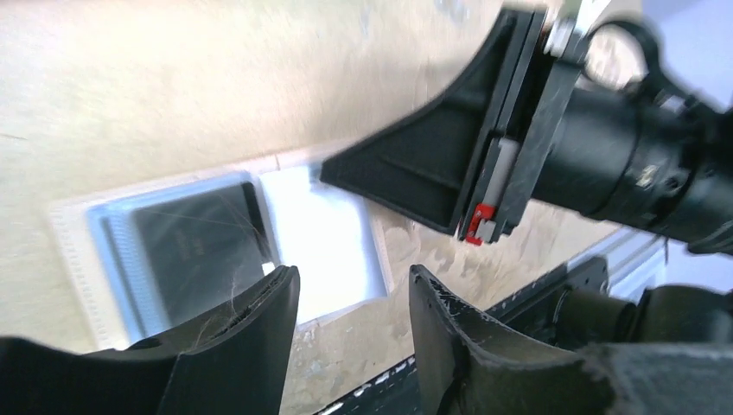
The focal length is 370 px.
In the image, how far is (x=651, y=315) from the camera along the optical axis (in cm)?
28.6

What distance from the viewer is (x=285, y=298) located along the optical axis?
119mm

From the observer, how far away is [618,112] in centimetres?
15.2

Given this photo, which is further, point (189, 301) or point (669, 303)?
point (669, 303)

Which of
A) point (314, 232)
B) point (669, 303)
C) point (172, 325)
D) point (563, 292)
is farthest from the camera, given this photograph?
point (563, 292)

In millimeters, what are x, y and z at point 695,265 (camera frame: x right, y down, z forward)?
(457, 77, 519)

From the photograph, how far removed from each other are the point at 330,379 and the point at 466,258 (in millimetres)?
140

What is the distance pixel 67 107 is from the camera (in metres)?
0.153

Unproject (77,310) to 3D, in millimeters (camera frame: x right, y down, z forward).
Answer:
(-128, 43, 159)

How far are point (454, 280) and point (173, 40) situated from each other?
24.2cm

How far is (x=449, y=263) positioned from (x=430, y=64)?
14.9 centimetres

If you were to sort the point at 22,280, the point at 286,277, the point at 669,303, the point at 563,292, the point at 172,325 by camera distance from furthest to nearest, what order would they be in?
the point at 563,292, the point at 669,303, the point at 172,325, the point at 22,280, the point at 286,277

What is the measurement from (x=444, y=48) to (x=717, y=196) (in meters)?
0.190

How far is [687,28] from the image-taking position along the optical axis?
1.479 feet

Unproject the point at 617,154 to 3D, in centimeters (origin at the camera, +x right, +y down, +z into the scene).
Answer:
(10.1, -2.3, 15.1)

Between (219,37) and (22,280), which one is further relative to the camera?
(219,37)

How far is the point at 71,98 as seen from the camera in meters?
0.153

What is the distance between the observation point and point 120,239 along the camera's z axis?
0.164 metres

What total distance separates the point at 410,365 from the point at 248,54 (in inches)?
9.02

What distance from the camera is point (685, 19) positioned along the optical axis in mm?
450

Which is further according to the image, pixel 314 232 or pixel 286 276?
pixel 314 232

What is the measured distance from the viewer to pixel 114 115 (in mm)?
162

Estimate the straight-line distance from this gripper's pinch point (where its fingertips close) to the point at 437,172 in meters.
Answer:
0.068

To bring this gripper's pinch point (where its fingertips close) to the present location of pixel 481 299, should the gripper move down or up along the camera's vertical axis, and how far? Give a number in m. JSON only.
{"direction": "down", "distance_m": 0.051}

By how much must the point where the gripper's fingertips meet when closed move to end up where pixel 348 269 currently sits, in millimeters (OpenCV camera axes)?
(-7, 12, 89)

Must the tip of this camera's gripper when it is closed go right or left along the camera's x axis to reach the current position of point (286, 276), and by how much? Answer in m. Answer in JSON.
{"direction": "left", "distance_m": 0.021}

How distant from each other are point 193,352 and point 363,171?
144 millimetres
